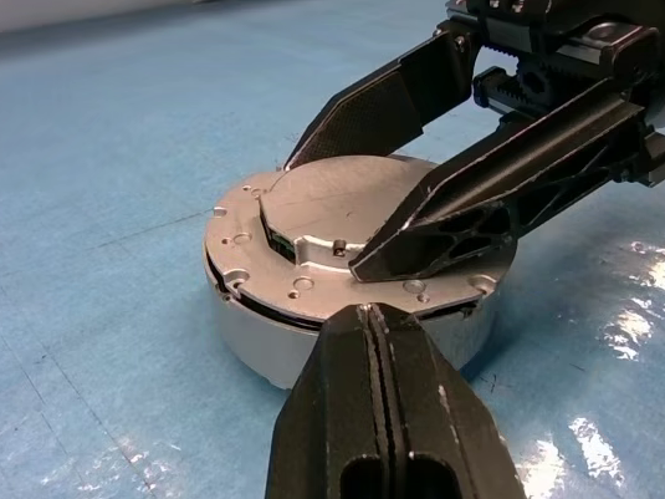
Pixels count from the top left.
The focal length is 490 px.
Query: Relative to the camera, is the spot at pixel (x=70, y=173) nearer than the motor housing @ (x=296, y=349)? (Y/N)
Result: N
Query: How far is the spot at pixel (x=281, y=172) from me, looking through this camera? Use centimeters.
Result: Depth: 16.3cm.
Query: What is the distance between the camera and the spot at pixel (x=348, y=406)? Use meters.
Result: I'd say 0.066m.
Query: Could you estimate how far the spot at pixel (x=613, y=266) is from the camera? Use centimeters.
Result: Maybe 19.2cm.
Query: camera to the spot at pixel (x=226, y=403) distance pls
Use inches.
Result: Looks like 5.5in.
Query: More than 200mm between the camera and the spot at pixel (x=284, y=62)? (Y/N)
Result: Y
